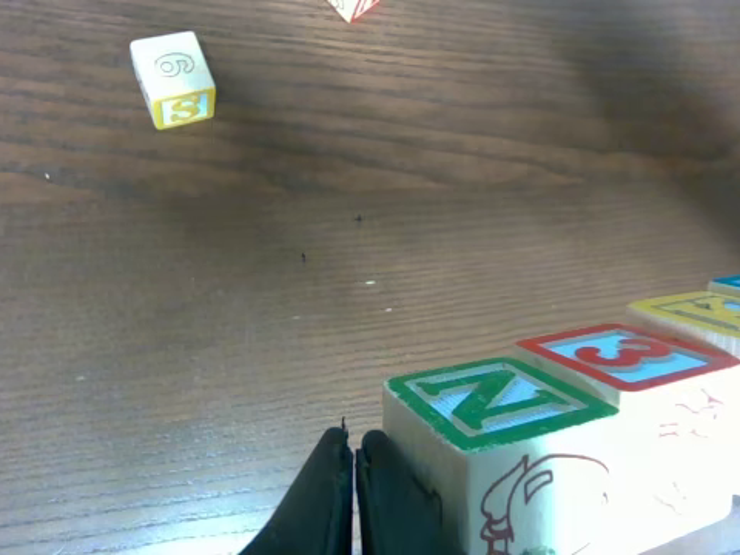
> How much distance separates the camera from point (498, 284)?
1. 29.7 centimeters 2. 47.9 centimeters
1
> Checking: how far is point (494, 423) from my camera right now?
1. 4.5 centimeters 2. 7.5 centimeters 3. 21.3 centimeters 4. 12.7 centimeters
2
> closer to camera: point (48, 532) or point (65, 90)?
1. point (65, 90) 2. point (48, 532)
2
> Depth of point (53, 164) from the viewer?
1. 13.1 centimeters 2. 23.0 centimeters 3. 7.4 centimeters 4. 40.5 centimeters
2
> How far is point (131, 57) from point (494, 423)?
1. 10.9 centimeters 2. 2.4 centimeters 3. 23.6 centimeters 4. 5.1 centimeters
3
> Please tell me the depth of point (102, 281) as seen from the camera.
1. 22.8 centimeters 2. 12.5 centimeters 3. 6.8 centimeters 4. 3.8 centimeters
1
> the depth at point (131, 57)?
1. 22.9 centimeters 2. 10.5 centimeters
1
